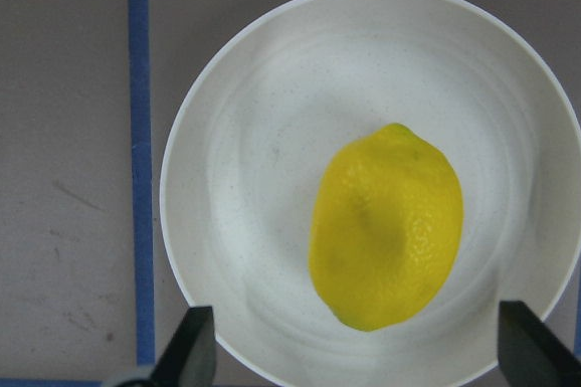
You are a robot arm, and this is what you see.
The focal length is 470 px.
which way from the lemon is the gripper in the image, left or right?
left
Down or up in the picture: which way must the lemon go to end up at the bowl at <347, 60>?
up
